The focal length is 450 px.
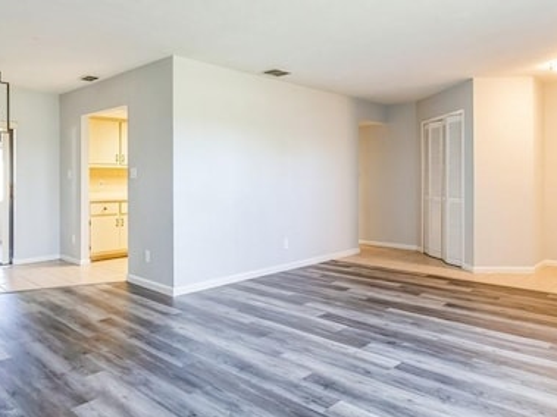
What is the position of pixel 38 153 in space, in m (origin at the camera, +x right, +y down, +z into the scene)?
(-3.69, -0.85, 6.44)

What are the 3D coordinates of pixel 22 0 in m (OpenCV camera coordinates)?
(-1.85, -1.51, 2.98)

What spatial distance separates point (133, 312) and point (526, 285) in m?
4.61

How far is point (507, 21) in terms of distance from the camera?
4.01 metres

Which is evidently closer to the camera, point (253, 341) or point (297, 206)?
point (253, 341)

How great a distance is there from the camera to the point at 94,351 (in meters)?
3.16

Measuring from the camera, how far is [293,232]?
6.44 metres

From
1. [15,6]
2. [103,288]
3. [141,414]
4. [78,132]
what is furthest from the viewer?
[78,132]

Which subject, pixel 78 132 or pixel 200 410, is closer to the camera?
pixel 200 410

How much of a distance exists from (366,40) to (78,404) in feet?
12.7

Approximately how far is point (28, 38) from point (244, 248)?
3322mm

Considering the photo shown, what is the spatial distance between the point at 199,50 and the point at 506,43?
9.90 feet

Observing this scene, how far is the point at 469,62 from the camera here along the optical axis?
5430mm

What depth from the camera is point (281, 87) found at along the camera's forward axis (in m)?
6.11

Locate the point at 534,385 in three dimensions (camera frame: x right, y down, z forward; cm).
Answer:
(153, 108, 301)

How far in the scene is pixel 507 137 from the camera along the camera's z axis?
645 centimetres

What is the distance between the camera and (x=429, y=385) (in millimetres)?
2930

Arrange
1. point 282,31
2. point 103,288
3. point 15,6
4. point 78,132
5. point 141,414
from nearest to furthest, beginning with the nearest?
1. point 141,414
2. point 15,6
3. point 282,31
4. point 103,288
5. point 78,132

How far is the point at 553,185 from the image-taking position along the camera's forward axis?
7.06 metres

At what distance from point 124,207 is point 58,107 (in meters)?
1.91

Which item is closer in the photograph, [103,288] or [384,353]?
[384,353]

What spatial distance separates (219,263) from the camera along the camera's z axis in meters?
5.29

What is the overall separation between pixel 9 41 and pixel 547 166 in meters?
7.18
